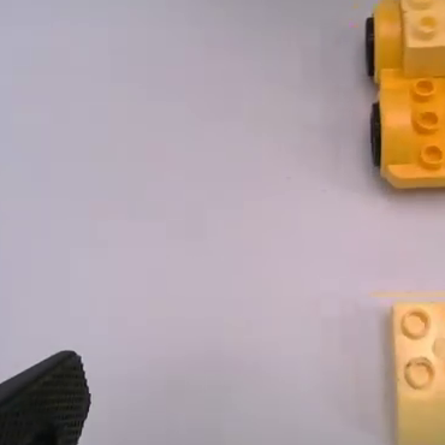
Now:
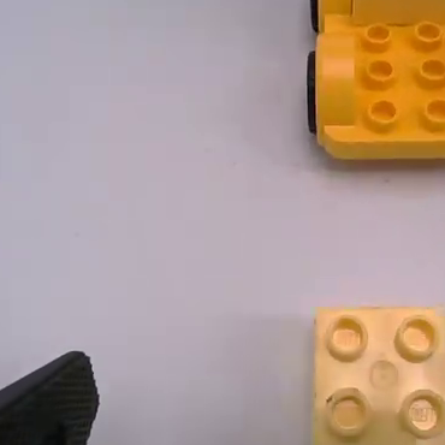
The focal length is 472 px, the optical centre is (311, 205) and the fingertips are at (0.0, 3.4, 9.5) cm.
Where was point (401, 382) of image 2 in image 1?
out of view
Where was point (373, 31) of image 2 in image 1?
[420, 85]
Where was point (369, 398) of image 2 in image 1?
[434, 363]
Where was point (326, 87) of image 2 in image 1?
[389, 135]
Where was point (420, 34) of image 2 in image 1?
out of view
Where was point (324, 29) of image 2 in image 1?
[381, 82]
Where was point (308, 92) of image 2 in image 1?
[371, 134]
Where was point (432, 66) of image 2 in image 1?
out of view
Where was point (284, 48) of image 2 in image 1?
[340, 90]
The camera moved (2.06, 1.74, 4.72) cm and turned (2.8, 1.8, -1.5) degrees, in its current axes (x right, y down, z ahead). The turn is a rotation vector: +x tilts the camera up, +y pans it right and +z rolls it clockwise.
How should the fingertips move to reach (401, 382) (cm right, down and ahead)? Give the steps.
In image 1: out of view, so can't triangulate
Depth by eye ≈ 10.2 cm
Right of the camera = (x - centre x) · depth / focal length = (401 - 311) · 10.2 / 472 = 1.9 cm
Down from the camera = (y - centre y) · depth / focal length = (382 - 205) · 10.2 / 472 = 3.8 cm
From the fingertips = (right, down, depth) - fingertips = (1.9, 3.8, 10.2) - (0.0, 3.4, 9.5) = (1.9, 0.4, 0.7) cm
If I closed now, would that point be between the fingertips? yes
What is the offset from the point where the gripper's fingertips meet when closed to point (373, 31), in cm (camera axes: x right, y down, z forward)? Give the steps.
In image 1: (420, 85)
Lens distortion: small
Without the rotation = (420, 85) rotated by (-2.8, -1.8, 1.5) degrees = (406, 113)
Shift in y = 113 - 31 = 82 px
Pixels from centre = 113 - 205 = -92 px
Depth = (focal length · move down - pixels from centre · move ahead) / shift = (472 · 1.74 - (-92) · 4.72) / 82 = (821.28 - (-434.24)) / 82 = 1255.52 / 82 = 15.3 cm
Right of the camera = (x - centre x) · depth / focal length = (373 - 311) · 15.3 / 472 = 2.0 cm
Down from the camera = (y - centre y) · depth / focal length = (31 - 205) · 15.3 / 472 = -5.6 cm
From the fingertips = (right, down, depth) - fingertips = (2.0, -5.6, 15.3) - (0.0, 3.4, 9.5) = (2.0, -9.0, 5.8) cm
If I closed now, would that point be between the fingertips? no
